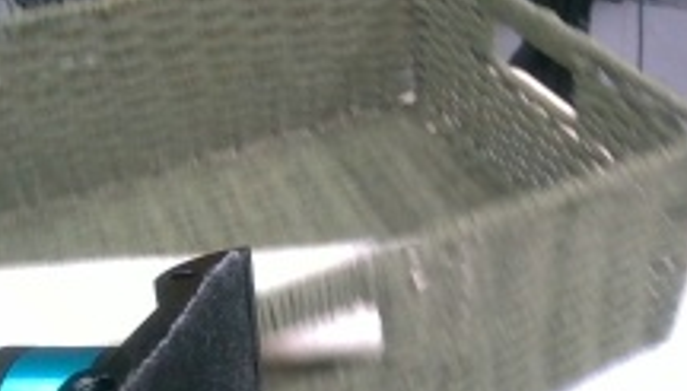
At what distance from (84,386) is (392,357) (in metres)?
0.187

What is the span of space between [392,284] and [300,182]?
0.743 ft

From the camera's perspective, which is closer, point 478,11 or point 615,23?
point 478,11

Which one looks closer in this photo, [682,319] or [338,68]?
[682,319]

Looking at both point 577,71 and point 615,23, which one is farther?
point 615,23

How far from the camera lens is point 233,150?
472 mm

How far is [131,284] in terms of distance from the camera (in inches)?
14.68

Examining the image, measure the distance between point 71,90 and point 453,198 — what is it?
0.224 metres

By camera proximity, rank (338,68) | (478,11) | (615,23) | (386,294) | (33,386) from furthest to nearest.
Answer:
(615,23)
(338,68)
(478,11)
(386,294)
(33,386)

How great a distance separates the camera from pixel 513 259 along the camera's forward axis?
243 mm

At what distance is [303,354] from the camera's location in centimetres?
23.0

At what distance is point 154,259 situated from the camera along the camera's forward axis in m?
0.396

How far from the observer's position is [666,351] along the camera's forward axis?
0.320m

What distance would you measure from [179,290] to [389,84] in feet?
1.372

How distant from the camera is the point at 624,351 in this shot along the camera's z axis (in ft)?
1.027

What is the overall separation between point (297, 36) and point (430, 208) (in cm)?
13.7

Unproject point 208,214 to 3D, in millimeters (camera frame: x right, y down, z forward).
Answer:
(-79, 12, 429)

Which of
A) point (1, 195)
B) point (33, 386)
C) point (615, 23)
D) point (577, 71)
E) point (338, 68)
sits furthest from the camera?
point (615, 23)

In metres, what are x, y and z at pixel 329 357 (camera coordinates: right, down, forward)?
(-0.005, 0.056, 0.235)

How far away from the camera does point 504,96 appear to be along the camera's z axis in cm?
40.3

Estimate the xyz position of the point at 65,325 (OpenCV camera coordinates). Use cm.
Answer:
(-13.5, 6.5, 35.4)

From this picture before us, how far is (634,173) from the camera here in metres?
0.243

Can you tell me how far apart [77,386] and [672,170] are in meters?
0.236
